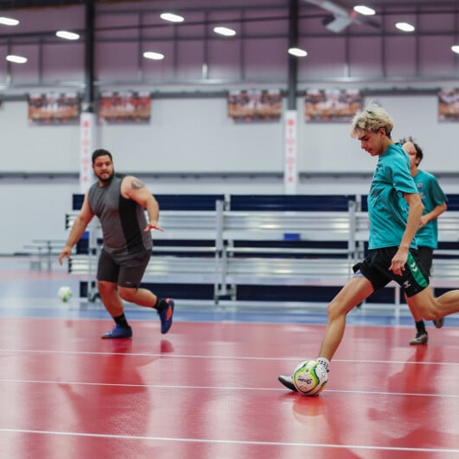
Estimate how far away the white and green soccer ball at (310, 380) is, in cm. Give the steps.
Edges: (310, 359), (310, 395)
Real size ≈ 25.2 cm
Apparent size = 395 - 359 = 36 px
Focal length ≈ 880 px
Distance = focal length × real size / apparent size = 880 × 25.2 / 36 = 616.0 cm
